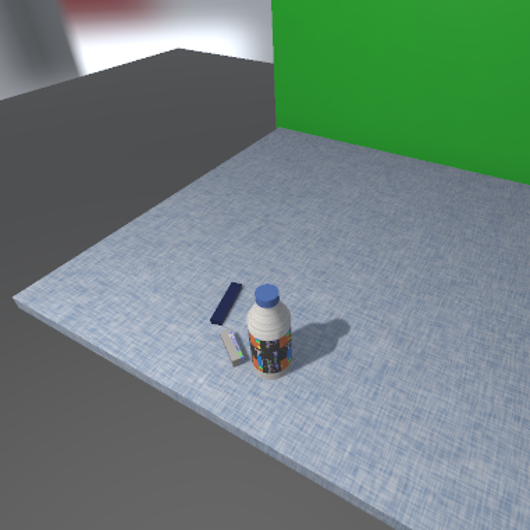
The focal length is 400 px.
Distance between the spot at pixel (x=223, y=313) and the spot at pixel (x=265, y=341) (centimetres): 16.0 centimeters
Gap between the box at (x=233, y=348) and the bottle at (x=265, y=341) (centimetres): 1.1 centimeters
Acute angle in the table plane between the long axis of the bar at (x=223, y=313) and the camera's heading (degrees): 22°
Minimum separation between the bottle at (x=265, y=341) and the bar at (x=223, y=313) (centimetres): 8.2 centimeters
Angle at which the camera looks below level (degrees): 40°
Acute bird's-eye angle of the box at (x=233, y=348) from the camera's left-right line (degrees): 68°
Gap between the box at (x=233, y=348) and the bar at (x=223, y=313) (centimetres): 2.6 centimeters
